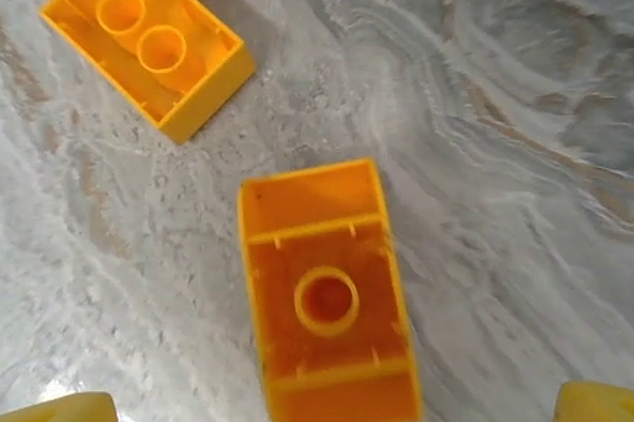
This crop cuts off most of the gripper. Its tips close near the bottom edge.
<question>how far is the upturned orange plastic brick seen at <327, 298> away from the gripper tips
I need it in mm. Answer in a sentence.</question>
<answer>Measured from the fingertips, the upturned orange plastic brick seen at <327, 298> is 33 millimetres away.</answer>
